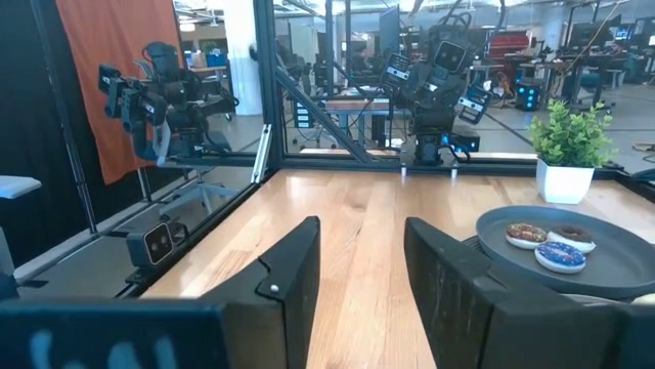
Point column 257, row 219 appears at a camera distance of 0.568 meters.
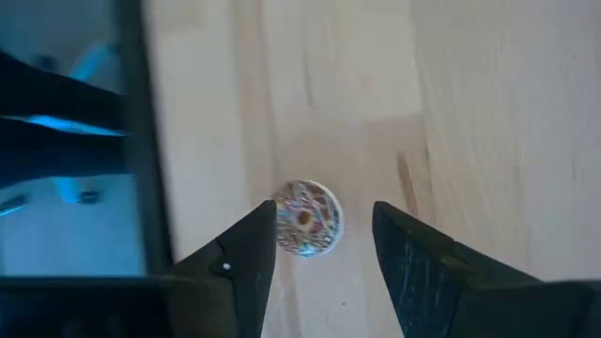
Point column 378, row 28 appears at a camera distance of 0.192 meters.
